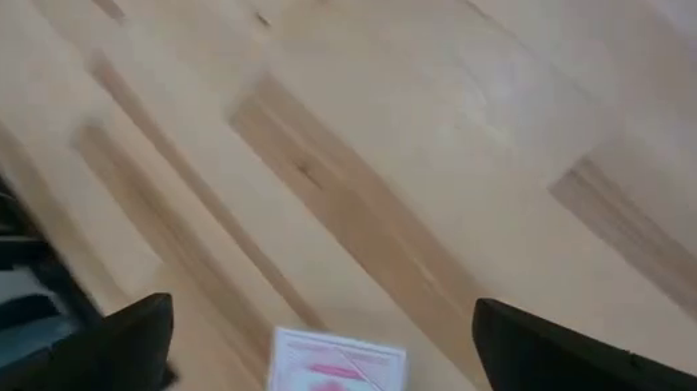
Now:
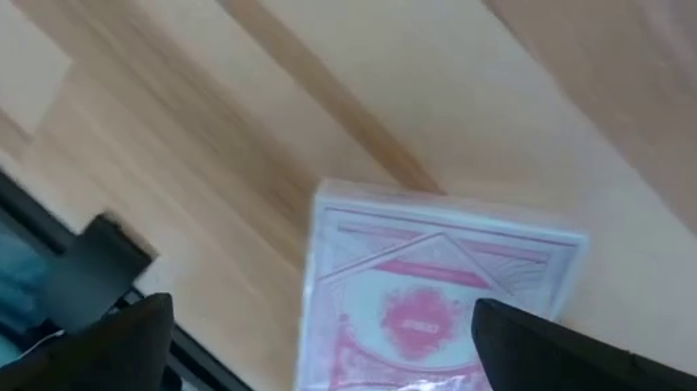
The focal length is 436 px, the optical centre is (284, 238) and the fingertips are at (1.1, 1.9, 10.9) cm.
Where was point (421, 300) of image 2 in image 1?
[330, 389]
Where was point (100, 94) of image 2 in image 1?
[173, 280]
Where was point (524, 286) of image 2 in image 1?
[380, 379]
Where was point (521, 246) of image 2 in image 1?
[375, 355]
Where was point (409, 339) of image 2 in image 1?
out of view
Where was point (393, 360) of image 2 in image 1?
out of view
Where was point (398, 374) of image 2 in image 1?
out of view
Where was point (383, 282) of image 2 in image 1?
[309, 377]
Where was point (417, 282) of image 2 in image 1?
[327, 377]
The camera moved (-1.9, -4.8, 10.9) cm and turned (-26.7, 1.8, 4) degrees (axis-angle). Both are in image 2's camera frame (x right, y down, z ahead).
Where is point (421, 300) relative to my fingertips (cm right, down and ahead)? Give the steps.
Match in image 1: (330, 389)
Lens distortion: small
With the camera's turn undone = (330, 389) rotated by (26.7, -1.8, -4) degrees = (317, 177)
Parallax in y = 177 - 300 = -123 px
Pixels from centre = 177 - 238 = -61 px
Depth = (focal length · move down - pixels from centre · move ahead) / parallax = (436 · (-4.8) - (-61) · 10.9) / (-123) = (-2092.8 - (-664.9)) / (-123) = -1427.9 / (-123) = 11.6 cm
Right of the camera = (x - centre x) · depth / focal length = (421 - 284) · 11.6 / 436 = 3.6 cm
Down from the camera = (y - centre y) · depth / focal length = (300 - 238) · 11.6 / 436 = 1.6 cm
Offset = (right, down, depth) - fingertips = (3.6, 1.6, 11.6) - (1.1, 1.9, 10.9) = (2.5, -0.3, 0.7) cm
If I closed now, would that point be between the fingertips? maybe
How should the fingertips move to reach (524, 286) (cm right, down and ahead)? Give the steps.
Match in image 1: (380, 379)
Lens distortion: small
With the camera's turn undone = (380, 379) rotated by (26.7, -1.8, -4) degrees = (365, 164)
Parallax in x = 365 - 524 = -159 px
Pixels from centre = 365 - 284 = 81 px
Depth = (focal length · move right - pixels from centre · move ahead) / parallax = (436 · (-1.9) - 81 · 10.9) / (-159) = (-828.4 - 882.9) / (-159) = -1711.3 / (-159) = 10.8 cm
Right of the camera = (x - centre x) · depth / focal length = (524 - 284) · 10.8 / 436 = 5.9 cm
Down from the camera = (y - centre y) · depth / focal length = (286 - 238) · 10.8 / 436 = 1.2 cm
Offset = (right, down, depth) - fingertips = (5.9, 1.2, 10.8) - (1.1, 1.9, 10.9) = (4.8, -0.7, -0.1) cm
If I closed now, would that point be between the fingertips? maybe
